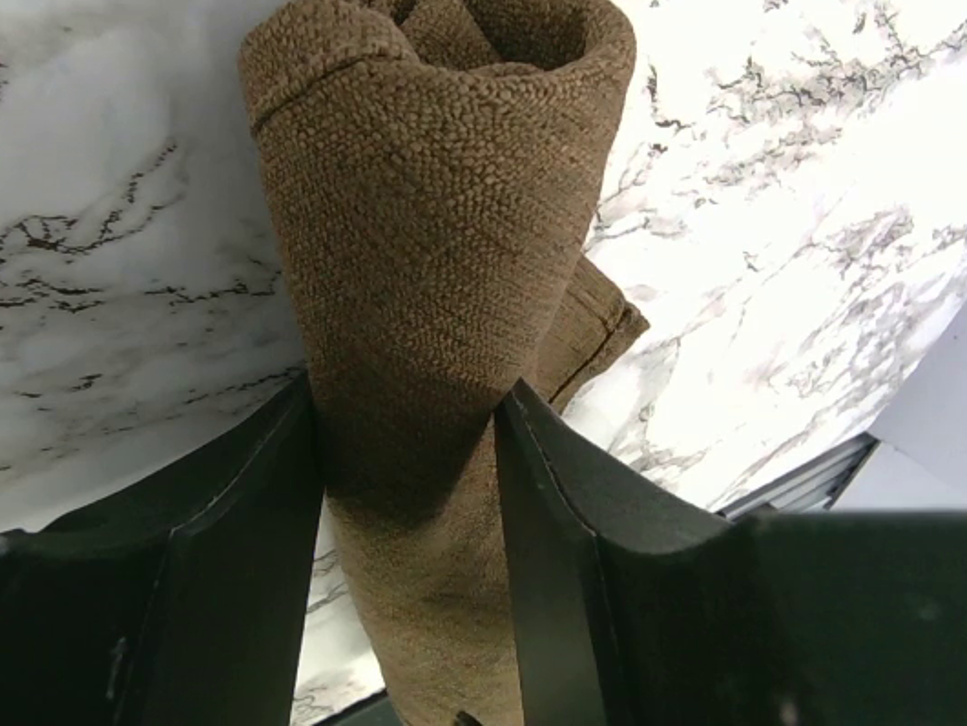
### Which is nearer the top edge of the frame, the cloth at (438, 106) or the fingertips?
The cloth at (438, 106) is closer to the top edge than the fingertips.

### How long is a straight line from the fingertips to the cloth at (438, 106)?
78 mm in a straight line.

